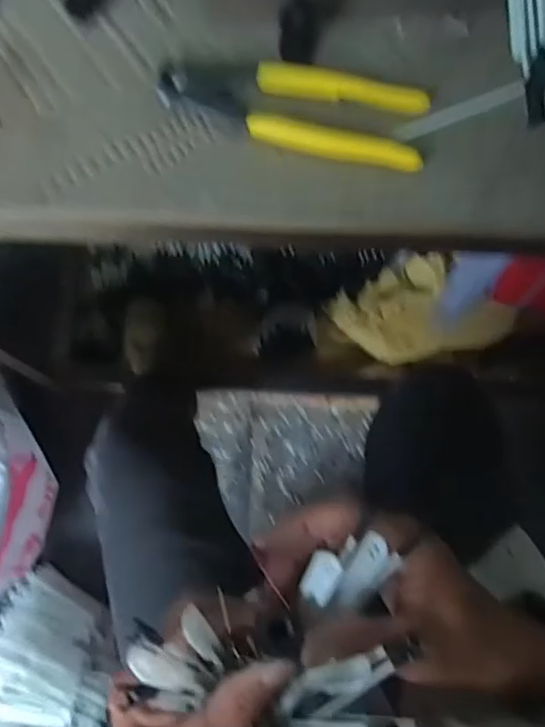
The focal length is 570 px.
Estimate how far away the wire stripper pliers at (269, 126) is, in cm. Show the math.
Edge pixels: (158, 94), (415, 148)
Actual span across the line of sight ≈ 16.2 cm
Span in pixels = √((415 − 158)² + (148 − 94)²) = 263 px
Depth = focal length × actual span / span in pixels = 570 × 16.2 / 263 = 35.1 cm
